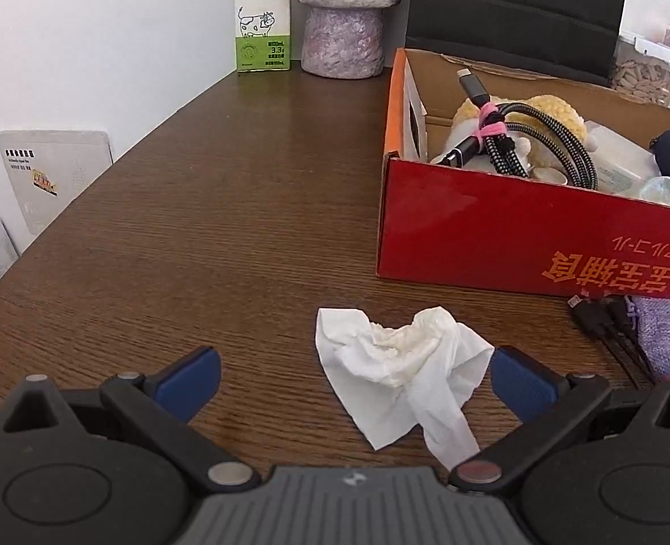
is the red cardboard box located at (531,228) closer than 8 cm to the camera no
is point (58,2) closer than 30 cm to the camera no
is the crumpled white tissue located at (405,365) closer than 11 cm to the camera no
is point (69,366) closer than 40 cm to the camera yes
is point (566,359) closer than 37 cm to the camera yes
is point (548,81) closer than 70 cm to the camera yes
